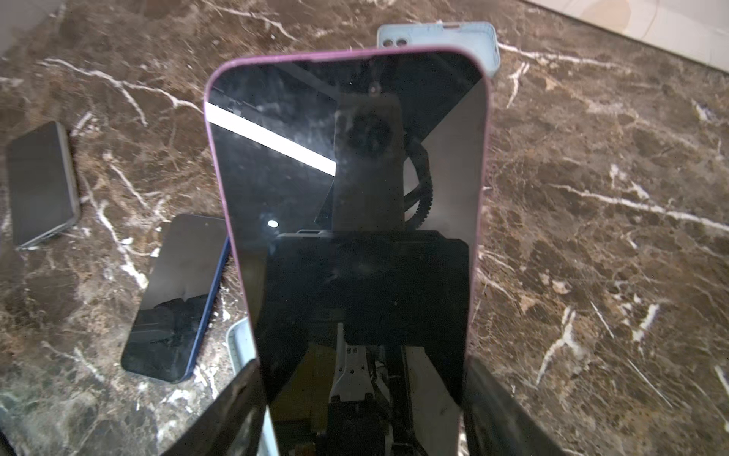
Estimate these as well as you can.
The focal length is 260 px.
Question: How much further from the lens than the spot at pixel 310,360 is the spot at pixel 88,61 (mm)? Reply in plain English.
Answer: The gap is 285 mm.

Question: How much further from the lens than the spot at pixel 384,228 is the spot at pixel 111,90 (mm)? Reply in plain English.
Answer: The gap is 278 mm.

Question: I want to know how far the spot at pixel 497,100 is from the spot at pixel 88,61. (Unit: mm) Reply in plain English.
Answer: Close to 571 mm.

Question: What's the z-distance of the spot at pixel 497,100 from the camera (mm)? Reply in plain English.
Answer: It's roughly 300 mm from the lens.

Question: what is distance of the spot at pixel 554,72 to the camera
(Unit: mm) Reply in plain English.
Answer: Maybe 307 mm.

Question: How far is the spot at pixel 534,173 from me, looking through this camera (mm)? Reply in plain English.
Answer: Estimated at 270 mm.

